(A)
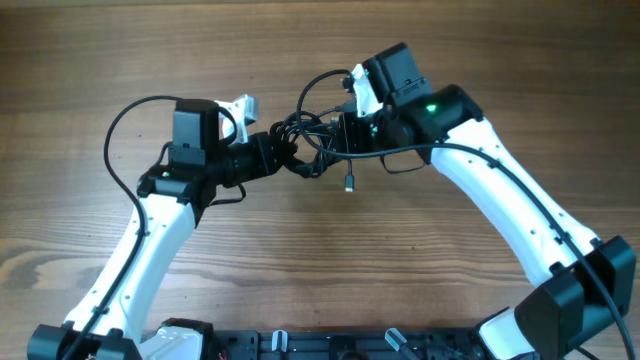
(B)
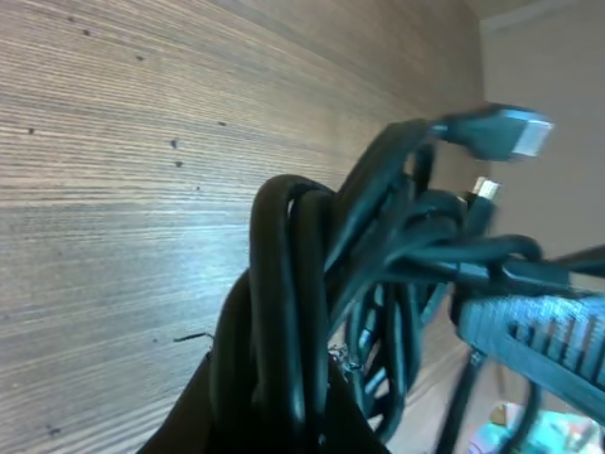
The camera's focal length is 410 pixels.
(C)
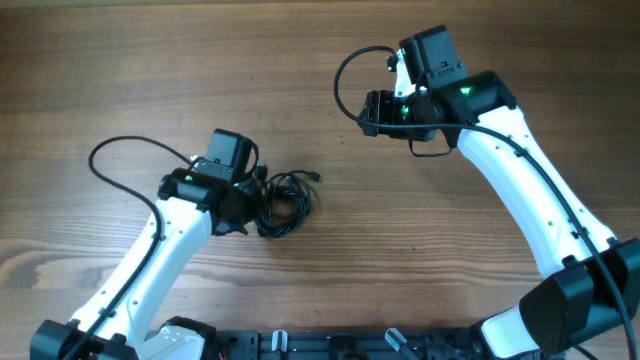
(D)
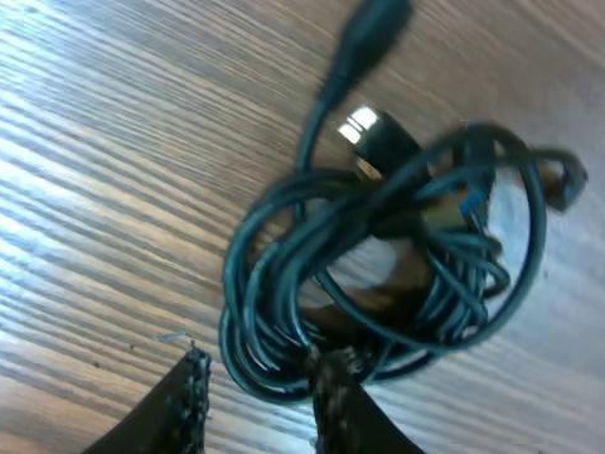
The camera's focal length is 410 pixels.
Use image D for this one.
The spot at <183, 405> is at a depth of 7 centimeters.
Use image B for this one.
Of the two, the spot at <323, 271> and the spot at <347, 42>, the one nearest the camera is the spot at <323, 271>.
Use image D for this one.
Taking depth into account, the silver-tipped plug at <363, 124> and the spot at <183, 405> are 13 centimeters apart.
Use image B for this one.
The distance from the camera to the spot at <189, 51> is 29 centimeters.
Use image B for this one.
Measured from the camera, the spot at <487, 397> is 79 centimeters away.
